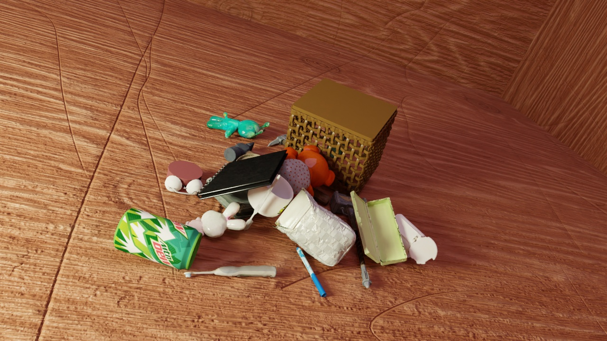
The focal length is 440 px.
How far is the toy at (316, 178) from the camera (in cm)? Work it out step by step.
Endpoints: (288, 146), (326, 204)
True span: about 18.4 cm
Span in pixels = sqrt((326 - 288)^2 + (204 - 146)^2) = 69 px
Distance from the camera = focal length * true span / span in pixels = 440 * 18.4 / 69 = 117.3 cm
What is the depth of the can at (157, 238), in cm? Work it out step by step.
Endpoints: (117, 226), (196, 253)
True span: about 16.0 cm
Span in pixels = sqrt((196 - 117)^2 + (253 - 226)^2) = 83 px
Distance from the camera = focal length * true span / span in pixels = 440 * 16.0 / 83 = 84.8 cm
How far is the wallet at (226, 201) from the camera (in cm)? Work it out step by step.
Endpoints: (214, 198), (247, 190)
True span: about 8.3 cm
Span in pixels = sqrt((247 - 214)^2 + (198 - 190)^2) = 34 px
Distance from the camera = focal length * true span / span in pixels = 440 * 8.3 / 34 = 107.4 cm
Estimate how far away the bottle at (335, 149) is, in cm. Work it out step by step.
Endpoints: (335, 136), (335, 155)
True span: about 6.8 cm
Span in pixels = 155 - 136 = 19 px
Distance from the camera = focal length * true span / span in pixels = 440 * 6.8 / 19 = 157.5 cm
